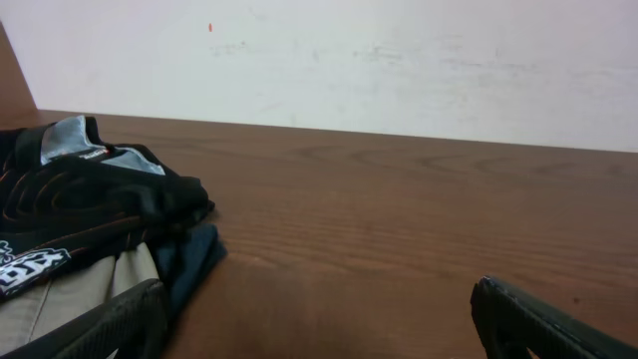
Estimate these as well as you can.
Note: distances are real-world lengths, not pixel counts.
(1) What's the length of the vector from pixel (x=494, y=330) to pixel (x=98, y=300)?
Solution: Looks like 0.202 m.
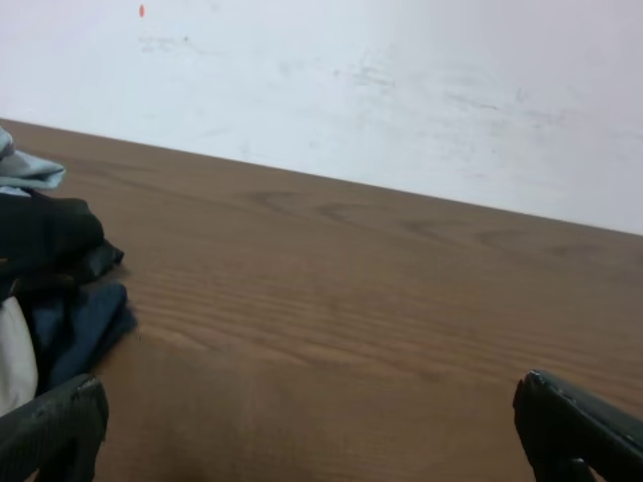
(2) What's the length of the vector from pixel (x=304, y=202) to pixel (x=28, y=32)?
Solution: Looks like 0.395 m.
